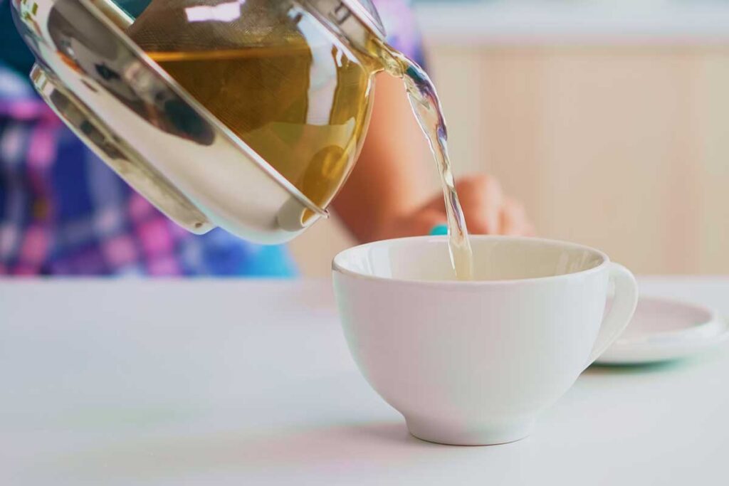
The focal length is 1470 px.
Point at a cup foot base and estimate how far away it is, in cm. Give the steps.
Position in the image: (469, 432)
Edge pixels: (410, 431), (530, 432)
Apparent size = sqrt((530 - 410)**2 + (432 - 431)**2) = 120 px
Real size ~ 4.5 cm
Distance = focal length * real size / apparent size = 1470 * 4.5 / 120 = 55.1 cm
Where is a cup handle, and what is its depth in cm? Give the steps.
Position in the image: (616, 310)
Edge pixels: (586, 367), (630, 271)
Apparent size = sqrt((630 - 586)**2 + (367 - 271)**2) = 106 px
Real size ~ 4.1 cm
Distance = focal length * real size / apparent size = 1470 * 4.1 / 106 = 56.9 cm
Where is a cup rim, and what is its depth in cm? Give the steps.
Position in the image: (472, 282)
Edge pixels: (332, 265), (609, 259)
Apparent size = sqrt((609 - 332)**2 + (265 - 259)**2) = 277 px
Real size ~ 10.2 cm
Distance = focal length * real size / apparent size = 1470 * 10.2 / 277 = 54.1 cm
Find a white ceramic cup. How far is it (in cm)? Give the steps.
Position in the image: (478, 330)
Edge pixels: (346, 336), (631, 317)
Apparent size = sqrt((631 - 346)**2 + (336 - 317)**2) = 286 px
Real size ~ 10.3 cm
Distance = focal length * real size / apparent size = 1470 * 10.3 / 286 = 52.9 cm
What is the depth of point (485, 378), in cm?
52.6
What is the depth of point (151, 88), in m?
0.480
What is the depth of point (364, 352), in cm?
54.2
